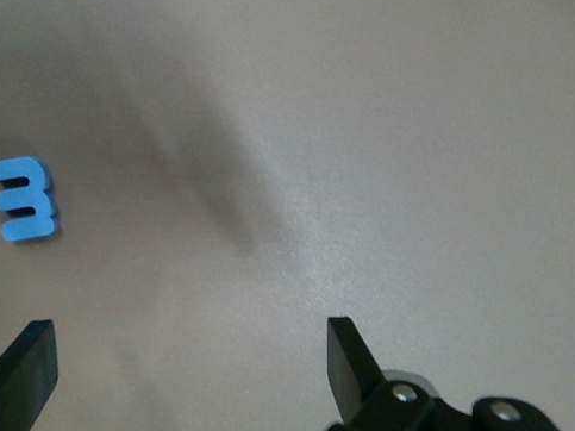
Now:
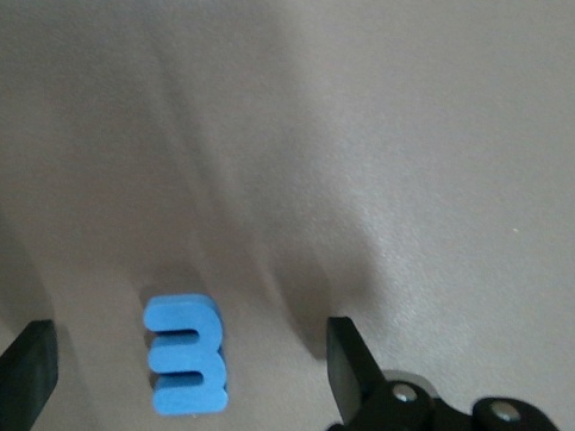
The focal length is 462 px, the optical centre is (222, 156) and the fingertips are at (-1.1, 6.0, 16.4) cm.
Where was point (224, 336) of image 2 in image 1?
[50, 181]
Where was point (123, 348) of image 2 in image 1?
out of view
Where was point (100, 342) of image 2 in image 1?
out of view
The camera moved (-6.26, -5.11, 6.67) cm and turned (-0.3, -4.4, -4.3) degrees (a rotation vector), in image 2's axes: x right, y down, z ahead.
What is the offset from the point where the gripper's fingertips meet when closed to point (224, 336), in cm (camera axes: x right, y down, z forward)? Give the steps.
In image 1: (50, 181)
Lens distortion: small
With the camera's turn undone = (50, 181) rotated by (0.3, 4.4, 4.3) degrees = (88, 167)
Parallax in y = 167 - 336 = -169 px
Pixels from centre = 167 - 156 = 11 px
Depth = (focal length * move down - pixels from centre * move ahead) / parallax = (462 * (-5.11) - 11 * 6.67) / (-169) = (-2360.82 - 73.37) / (-169) = -2434.19 / (-169) = 14.4 cm
Right of the camera = (x - centre x) * depth / focal length = (224 - 222) * 14.4 / 462 = 0.1 cm
Down from the camera = (y - centre y) * depth / focal length = (336 - 156) * 14.4 / 462 = 5.6 cm
From the fingertips = (right, down, depth) - fingertips = (0.1, 5.6, 14.4) - (-1.1, 6.0, 16.4) = (1.2, -0.4, -2.0) cm
Is that point where the fingertips would close? yes
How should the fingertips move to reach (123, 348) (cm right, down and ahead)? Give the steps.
In image 1: out of view, so can't triangulate
Estimated depth: about 14.9 cm
Right of the camera = (x - centre x) * depth / focal length = (123 - 222) * 14.9 / 462 = -3.2 cm
Down from the camera = (y - centre y) * depth / focal length = (348 - 156) * 14.9 / 462 = 6.2 cm
From the fingertips = (right, down, depth) - fingertips = (-3.2, 6.2, 14.9) - (-1.1, 6.0, 16.4) = (-2.1, 0.2, -1.5) cm
Is that point where the fingertips would close? maybe
